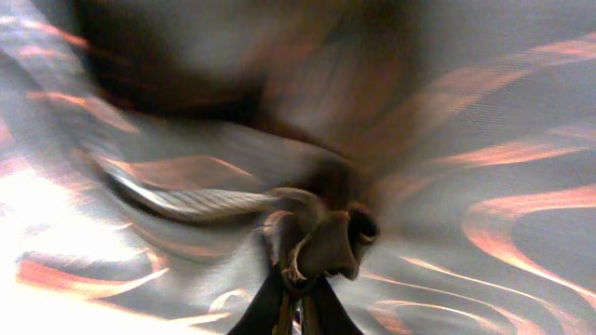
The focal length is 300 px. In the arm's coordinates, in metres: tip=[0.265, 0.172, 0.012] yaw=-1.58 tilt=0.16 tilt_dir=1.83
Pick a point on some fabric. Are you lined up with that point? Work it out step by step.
Fabric: at (503, 140)
Where the gripper would land: (303, 237)
Gap right in the image ≈ 0.058 m
Gap up in the image ≈ 0.042 m
Image right, in the arm's axes = (cos(yaw), sin(yaw)) = (cos(-1.58), sin(-1.58)) = (-0.009, -1.000)
Image up, in the arm's axes = (-sin(yaw), cos(yaw)) = (1.000, -0.009)
Move = gap right · image right + gap up · image up = 0.058 · (-0.009, -1.000) + 0.042 · (1.000, -0.009) = (0.041, -0.058) m
New position = tip + move = (0.265, 0.172) + (0.041, -0.058) = (0.306, 0.114) m
Distance to move = √(0.041² + (-0.058)²) = 0.071 m
Lined up (within 0.02 m)? 0.071 ≥ 0.02, so no
